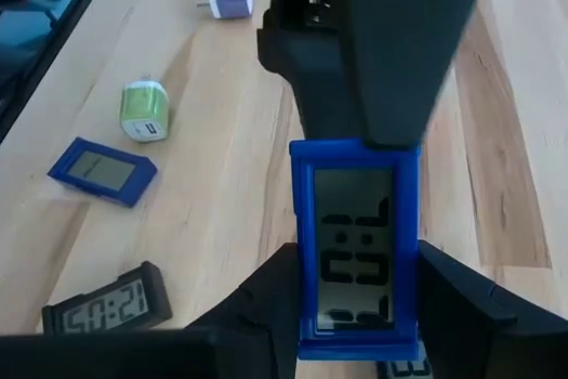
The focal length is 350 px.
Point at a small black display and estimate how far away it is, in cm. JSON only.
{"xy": [128, 306], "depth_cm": 20.1}
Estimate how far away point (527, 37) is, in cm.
31.2
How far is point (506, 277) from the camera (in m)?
0.21
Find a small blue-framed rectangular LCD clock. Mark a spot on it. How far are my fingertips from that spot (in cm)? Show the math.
Where the fingertips would meet: pixel (363, 254), depth ≈ 10.9 cm
Small blue-framed rectangular LCD clock: pixel (354, 180), depth ≈ 9.5 cm
Forward = object depth − fingertip depth = 9.5 − 10.9 = -1.4 cm
Right of the fingertips ≈ -0.4 cm
Down from the fingertips ≈ -2.2 cm
Distance = √(forward² + right² + down²) = √((-1.4)² + (-0.4)² + (-2.2)²) = 2.6 cm
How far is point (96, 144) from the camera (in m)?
0.26
